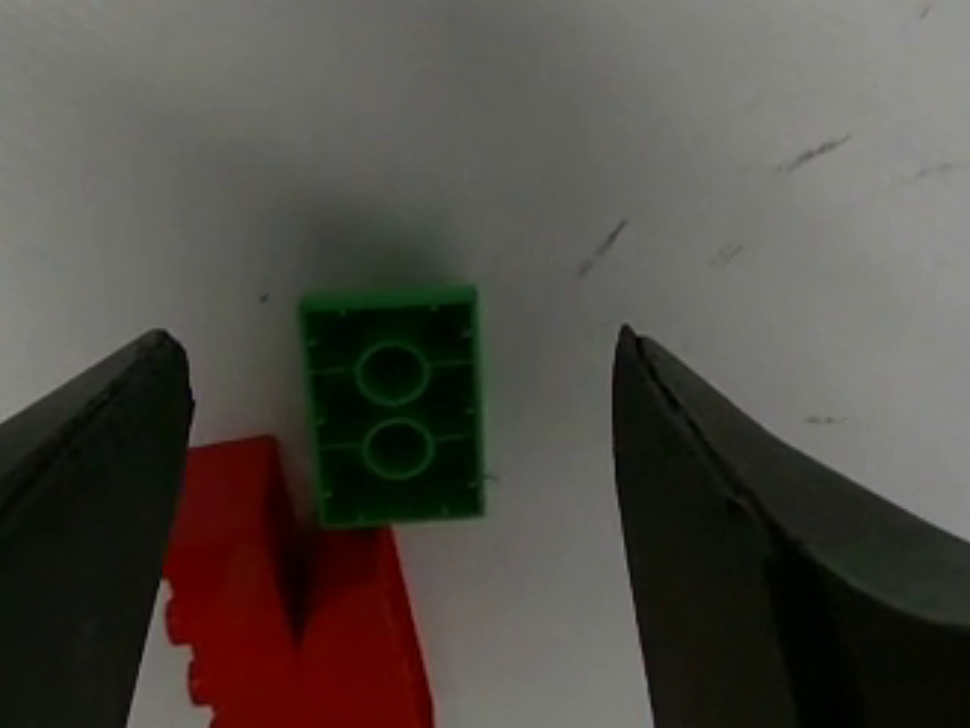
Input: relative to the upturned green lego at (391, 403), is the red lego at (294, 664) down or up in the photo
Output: Down
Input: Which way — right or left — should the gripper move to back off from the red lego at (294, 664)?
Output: Right
